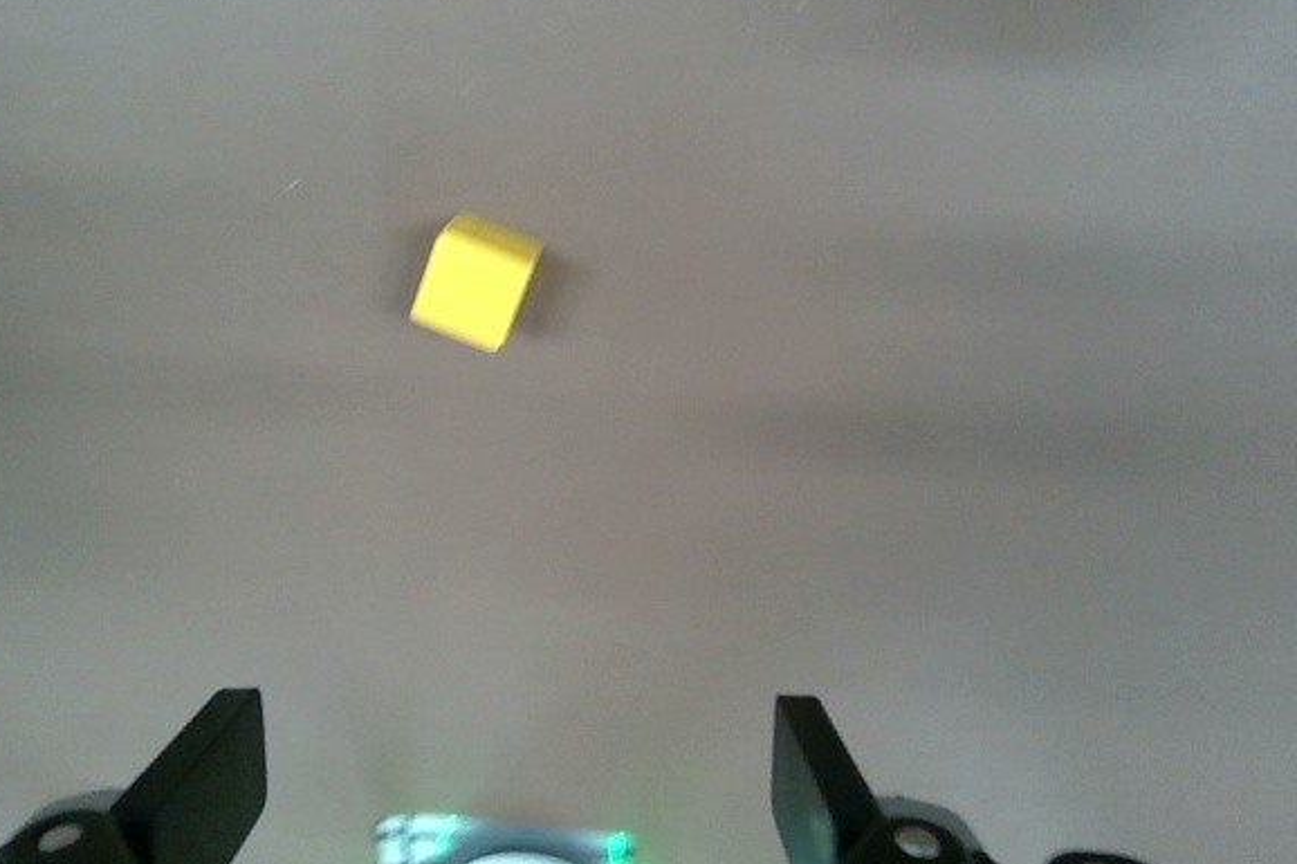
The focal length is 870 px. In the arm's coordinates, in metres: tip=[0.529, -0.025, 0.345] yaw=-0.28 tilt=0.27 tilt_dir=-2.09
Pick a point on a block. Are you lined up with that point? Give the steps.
Block: at (481, 261)
Going straight down, the gripper lands at: (597, 276)
Gap right in the image ≈ -0.057 m
Gap up in the image ≈ 0.020 m
Image right, in the arm's axes = (cos(yaw), sin(yaw)) = (cos(-0.28), sin(-0.28)) = (0.961, -0.276)
Image up, in the arm's axes = (-sin(yaw), cos(yaw)) = (0.276, 0.961)
Move = gap right × image right + gap up × image up = -0.057 × (0.961, -0.276) + 0.020 × (0.276, 0.961) = (-0.049, 0.035) m
Target = tip + move = (0.529, -0.025) + (-0.049, 0.035) = (0.480, 0.010) m
Distance to move = √((-0.049)² + 0.035²) = 0.060 m
Lined up (within 0.02 m)? 0.060 ≥ 0.02, so no
